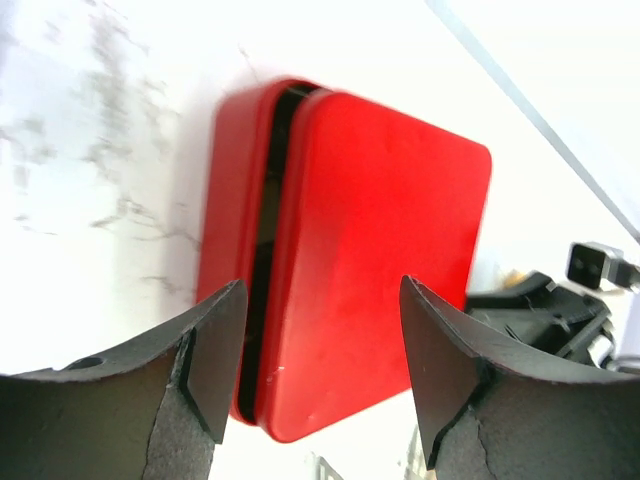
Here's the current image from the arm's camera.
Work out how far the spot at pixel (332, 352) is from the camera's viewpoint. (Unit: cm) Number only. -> 21.6
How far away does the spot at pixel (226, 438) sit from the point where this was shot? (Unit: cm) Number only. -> 26.4
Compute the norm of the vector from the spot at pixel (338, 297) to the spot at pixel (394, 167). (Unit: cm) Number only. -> 8.0
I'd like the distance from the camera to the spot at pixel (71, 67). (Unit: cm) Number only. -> 18.2
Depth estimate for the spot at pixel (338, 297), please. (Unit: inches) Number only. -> 8.3
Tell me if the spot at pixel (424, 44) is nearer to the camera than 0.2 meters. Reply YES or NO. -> NO
